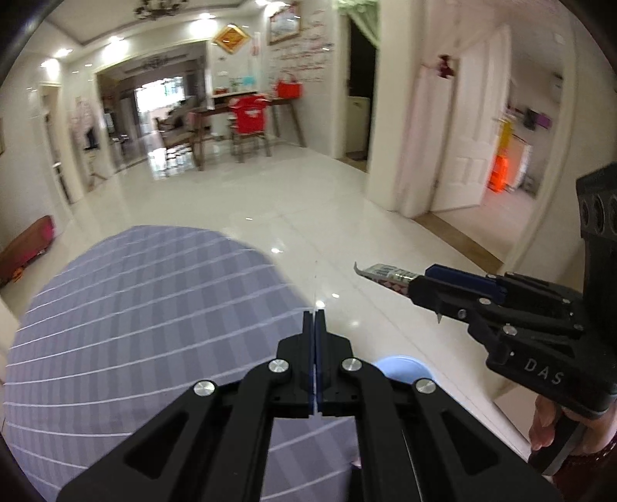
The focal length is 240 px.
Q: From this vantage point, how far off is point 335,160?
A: 2.62 metres
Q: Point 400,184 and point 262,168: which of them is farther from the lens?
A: Point 262,168
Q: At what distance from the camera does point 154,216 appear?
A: 1.71 metres
